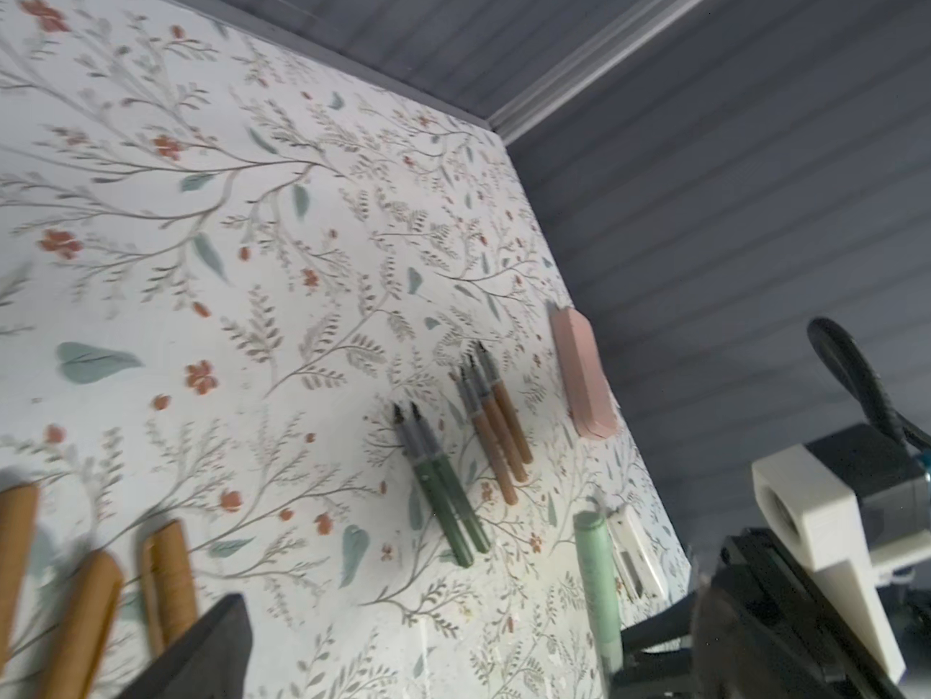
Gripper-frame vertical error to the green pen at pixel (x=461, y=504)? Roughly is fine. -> down: 0.18 meters
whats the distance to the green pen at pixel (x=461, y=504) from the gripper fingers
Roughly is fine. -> 0.27 meters
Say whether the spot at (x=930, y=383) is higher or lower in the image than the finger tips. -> higher
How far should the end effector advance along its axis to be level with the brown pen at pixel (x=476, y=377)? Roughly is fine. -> 0.32 meters
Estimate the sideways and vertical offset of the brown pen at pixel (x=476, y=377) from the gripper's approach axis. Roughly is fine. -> right: 0.01 meters, then down: 0.14 meters
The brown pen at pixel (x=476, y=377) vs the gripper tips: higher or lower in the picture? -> higher
